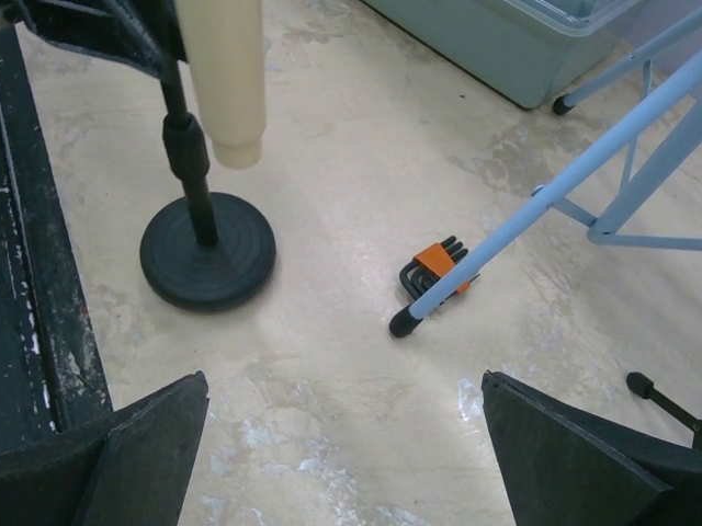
> A card covers exactly one half of the image, right or left. Which half must it be if the tan microphone is showing?
right
> Would nudging the camera leftward bring the tan microphone closer to the middle of the view?
yes
> With col = 1 - int(2 * x / width), which index would the black round-base holder @ (202, 278) get, column 0 or column 1?
column 1
